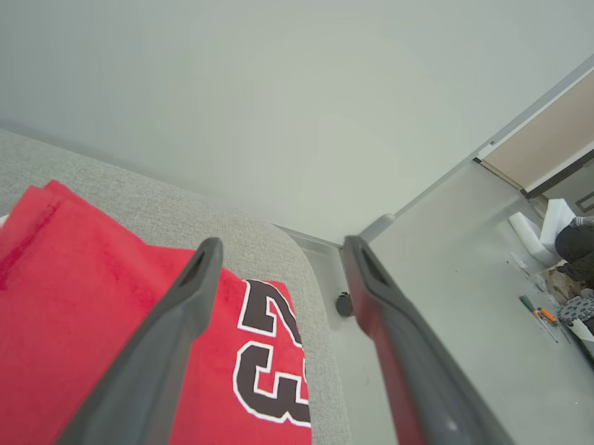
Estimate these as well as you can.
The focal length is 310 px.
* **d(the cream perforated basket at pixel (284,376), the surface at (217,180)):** not found
* **the surface at (426,358) distance from lens:** 6.6 cm
* **garment pixel:** (62,297)
* **closest between the surface at (401,373) and the surface at (109,65):** the surface at (401,373)
